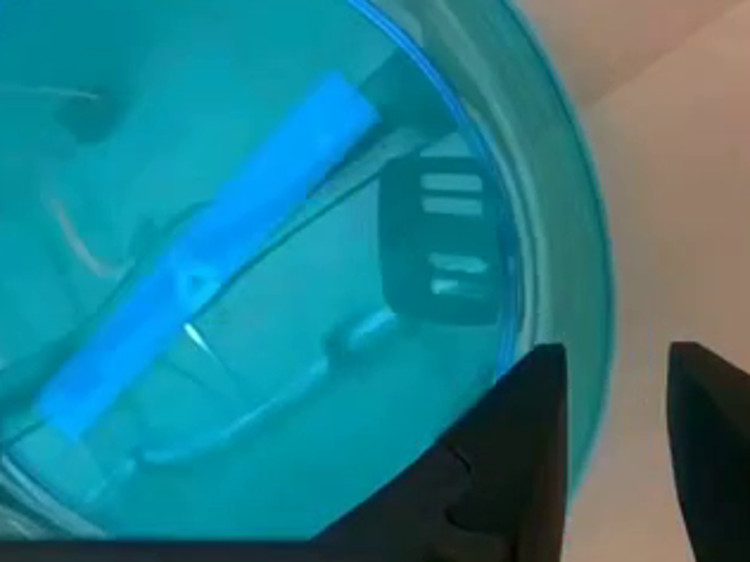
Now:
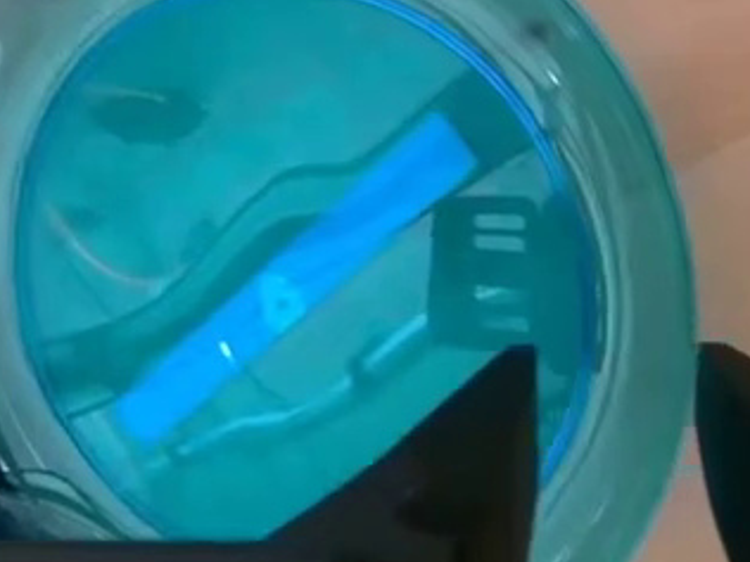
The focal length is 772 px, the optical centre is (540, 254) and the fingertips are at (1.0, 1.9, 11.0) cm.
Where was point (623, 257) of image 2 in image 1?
[534, 208]
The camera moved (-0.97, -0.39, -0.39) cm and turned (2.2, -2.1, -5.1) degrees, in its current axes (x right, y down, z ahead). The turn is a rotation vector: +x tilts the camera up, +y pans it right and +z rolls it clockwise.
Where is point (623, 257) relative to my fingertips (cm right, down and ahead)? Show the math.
Match in image 1: (534, 208)
Lens distortion: small
Corrected for the turn = (534, 208) rotated by (-2.2, 2.1, 5.1) degrees = (565, 239)
Shift in x = 565 - 623 = -58 px
Pixels from centre = 565 - 540 = 25 px
Depth = (focal length * move right - pixels from centre * move ahead) / shift = (772 * (-0.97) - 25 * (-0.39)) / (-58) = (-748.84 - (-9.75)) / (-58) = -739.09 / (-58) = 12.7 cm
Right of the camera = (x - centre x) * depth / focal length = (623 - 540) * 12.7 / 772 = 1.4 cm
Down from the camera = (y - centre y) * depth / focal length = (257 - 254) * 12.7 / 772 = 0.0 cm
Offset = (right, down, depth) - fingertips = (1.4, 0.0, 12.7) - (1.0, 1.9, 11.0) = (0.4, -1.9, 1.7) cm
Would the fingertips close on that exact spot? no
